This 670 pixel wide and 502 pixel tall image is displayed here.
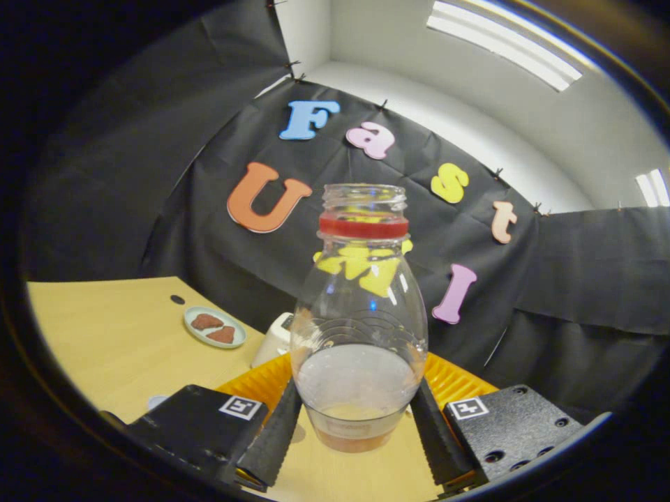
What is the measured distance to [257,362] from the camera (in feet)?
1.66

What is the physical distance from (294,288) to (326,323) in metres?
0.82

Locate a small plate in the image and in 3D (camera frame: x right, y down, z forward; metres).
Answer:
(215, 327), at (-0.388, 0.271, 0.620)

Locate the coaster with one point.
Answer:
(157, 401)

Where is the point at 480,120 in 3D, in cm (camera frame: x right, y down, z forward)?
(110.2, -121.5, 123.3)

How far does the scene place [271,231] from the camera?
0.92m

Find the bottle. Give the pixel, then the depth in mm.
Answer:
(357,328), 74 mm

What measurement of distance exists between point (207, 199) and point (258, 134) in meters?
0.45

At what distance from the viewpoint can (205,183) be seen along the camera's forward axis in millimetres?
918

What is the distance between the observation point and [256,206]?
0.93 meters

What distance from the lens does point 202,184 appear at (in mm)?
916

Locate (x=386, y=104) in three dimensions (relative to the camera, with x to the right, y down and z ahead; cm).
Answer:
(30.6, -111.0, 117.0)

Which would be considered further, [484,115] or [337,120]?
[484,115]

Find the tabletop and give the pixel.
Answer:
(112,335)

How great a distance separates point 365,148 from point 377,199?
3.648 feet

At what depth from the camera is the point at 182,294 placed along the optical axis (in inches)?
28.22

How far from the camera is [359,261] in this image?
0.08 m

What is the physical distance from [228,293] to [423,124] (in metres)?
1.51

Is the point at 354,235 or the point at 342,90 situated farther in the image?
the point at 342,90

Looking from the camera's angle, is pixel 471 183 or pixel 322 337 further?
pixel 471 183

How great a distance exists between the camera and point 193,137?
0.80 meters
